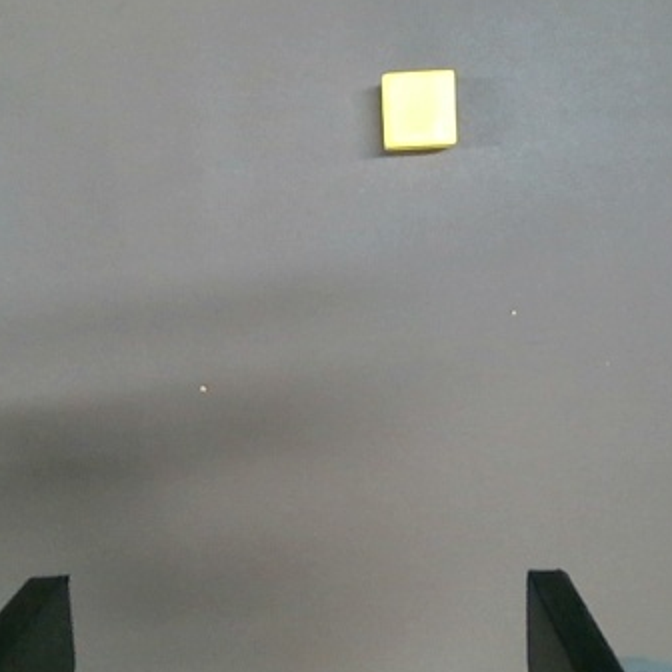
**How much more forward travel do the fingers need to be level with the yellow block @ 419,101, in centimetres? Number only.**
37.0

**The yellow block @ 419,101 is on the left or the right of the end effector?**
right

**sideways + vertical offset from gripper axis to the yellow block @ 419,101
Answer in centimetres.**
5.9 to the right and 15.4 up

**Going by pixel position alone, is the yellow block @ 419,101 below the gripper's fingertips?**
no

